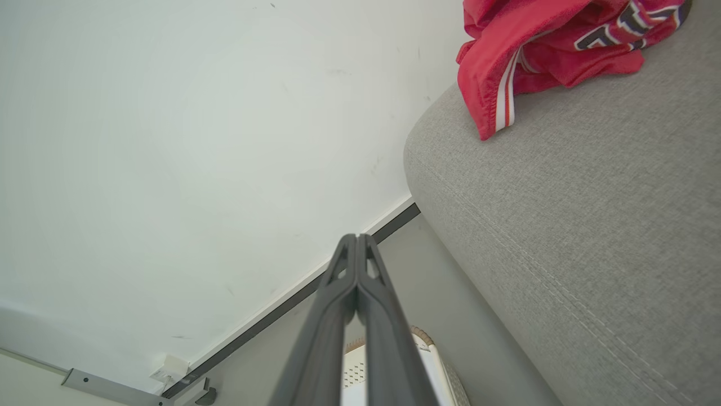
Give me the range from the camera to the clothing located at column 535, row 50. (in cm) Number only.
22.5

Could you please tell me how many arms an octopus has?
An octopus has eight arms.

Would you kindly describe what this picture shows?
A tilted view from behind a dark gripper shows a grey upholstered piece of furniture with a red garment on it, beside a plain white wall, with a partly hidden white object on the floor below.

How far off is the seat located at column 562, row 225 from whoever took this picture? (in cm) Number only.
18.2

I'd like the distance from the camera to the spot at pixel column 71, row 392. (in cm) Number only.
69.2

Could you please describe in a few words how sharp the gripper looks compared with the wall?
Slightly blurry, less sharp

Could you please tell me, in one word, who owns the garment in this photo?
Unknown

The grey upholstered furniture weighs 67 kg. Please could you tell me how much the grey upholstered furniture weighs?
It weighs 67 kg.

